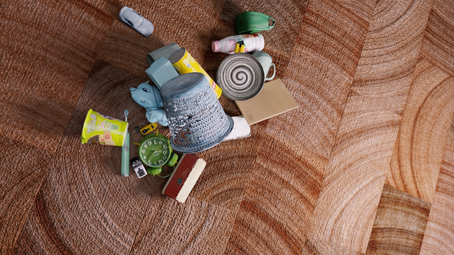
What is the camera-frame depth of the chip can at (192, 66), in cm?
111.6
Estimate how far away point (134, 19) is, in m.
1.087
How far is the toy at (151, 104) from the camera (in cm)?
110.0
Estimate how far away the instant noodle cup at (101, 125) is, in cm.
101.8
